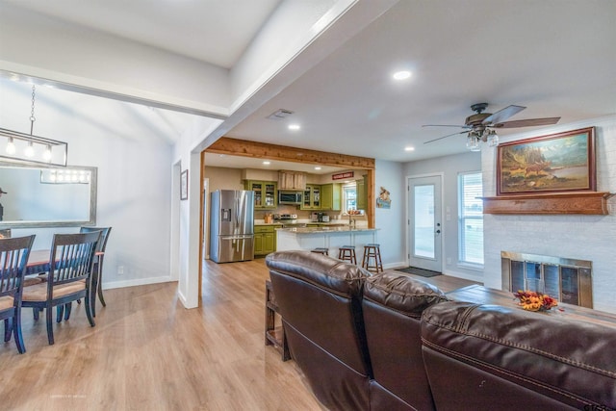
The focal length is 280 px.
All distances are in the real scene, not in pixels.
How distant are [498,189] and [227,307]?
4.26 m

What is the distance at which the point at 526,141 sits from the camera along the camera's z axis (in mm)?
3975

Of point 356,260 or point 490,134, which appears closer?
point 490,134

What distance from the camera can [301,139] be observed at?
445cm

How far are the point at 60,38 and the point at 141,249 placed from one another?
3539mm

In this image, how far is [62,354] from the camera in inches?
95.4

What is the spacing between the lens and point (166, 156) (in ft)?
16.1

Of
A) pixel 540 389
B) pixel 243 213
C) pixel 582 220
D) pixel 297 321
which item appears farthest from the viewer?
pixel 243 213

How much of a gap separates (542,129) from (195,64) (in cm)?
442

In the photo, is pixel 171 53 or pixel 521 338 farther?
pixel 171 53

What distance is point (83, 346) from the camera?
258 centimetres

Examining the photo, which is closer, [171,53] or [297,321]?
[297,321]

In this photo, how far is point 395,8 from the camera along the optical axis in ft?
5.03

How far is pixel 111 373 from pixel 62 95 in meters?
3.82

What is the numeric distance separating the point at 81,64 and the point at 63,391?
2.29 metres

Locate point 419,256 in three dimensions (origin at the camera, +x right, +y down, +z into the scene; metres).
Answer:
(2.47, 1.14, 6.20)

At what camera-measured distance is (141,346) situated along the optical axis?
2.57 meters

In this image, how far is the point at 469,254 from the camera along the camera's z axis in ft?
17.4

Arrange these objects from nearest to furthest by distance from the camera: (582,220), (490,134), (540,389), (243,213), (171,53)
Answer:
(540,389), (171,53), (490,134), (582,220), (243,213)

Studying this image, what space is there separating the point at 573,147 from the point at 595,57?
205cm

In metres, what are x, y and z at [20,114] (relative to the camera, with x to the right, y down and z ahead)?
(-4.01, -1.28, 3.89)

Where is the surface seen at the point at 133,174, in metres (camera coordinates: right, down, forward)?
(-2.90, -0.51, 4.62)

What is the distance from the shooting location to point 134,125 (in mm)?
4418
